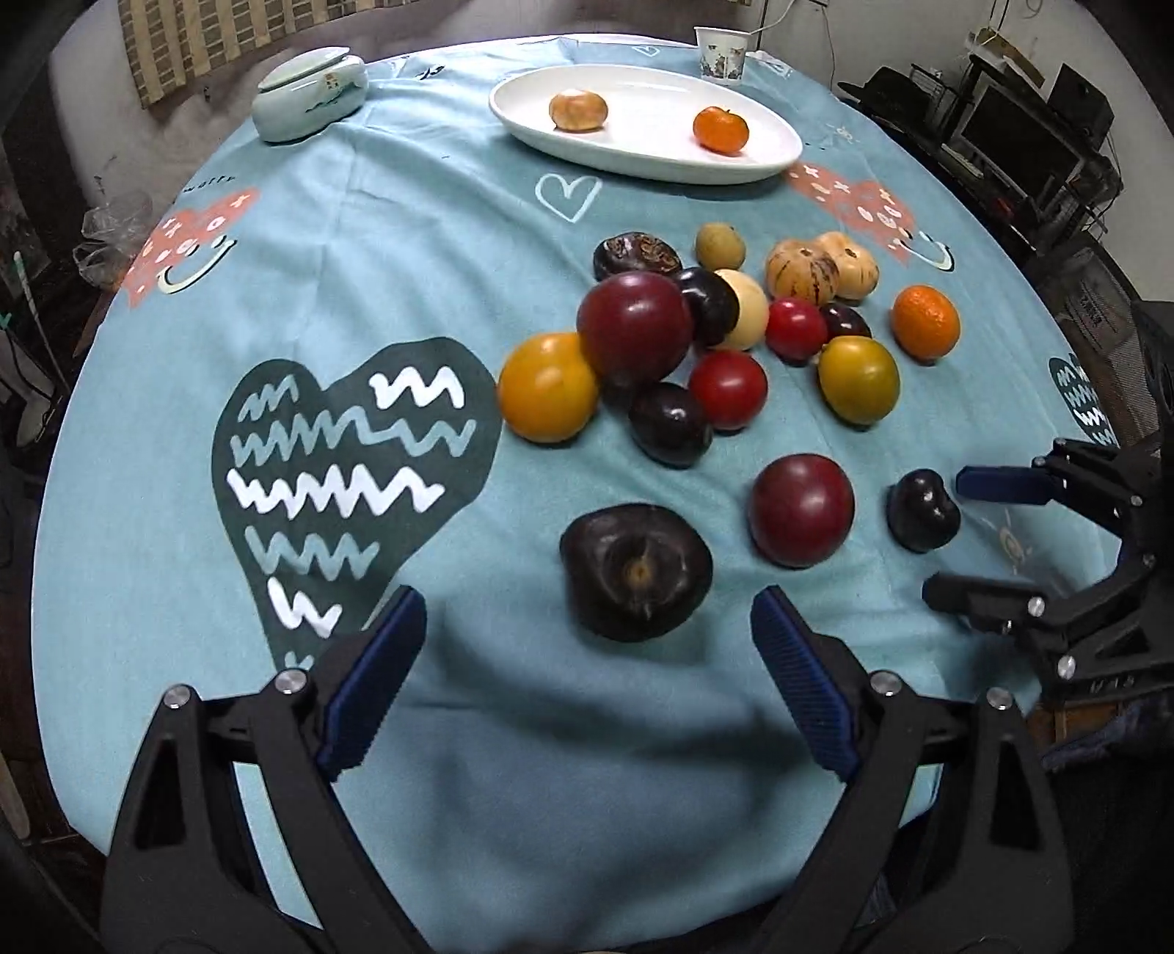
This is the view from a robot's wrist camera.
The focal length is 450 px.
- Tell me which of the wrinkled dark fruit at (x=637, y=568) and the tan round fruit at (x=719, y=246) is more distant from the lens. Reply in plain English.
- When the wrinkled dark fruit at (x=637, y=568) and the tan round fruit at (x=719, y=246) are compared by camera distance, the farther is the tan round fruit.
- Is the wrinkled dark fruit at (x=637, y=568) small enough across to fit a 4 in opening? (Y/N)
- Y
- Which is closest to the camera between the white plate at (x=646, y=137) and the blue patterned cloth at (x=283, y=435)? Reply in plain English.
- Looking at the white plate at (x=646, y=137) and the blue patterned cloth at (x=283, y=435), what sits nearer the lens is the blue patterned cloth.
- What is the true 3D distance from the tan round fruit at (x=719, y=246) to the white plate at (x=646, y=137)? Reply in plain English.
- Measured point to point, the tan round fruit at (x=719, y=246) and the white plate at (x=646, y=137) are 6.5 in apart.
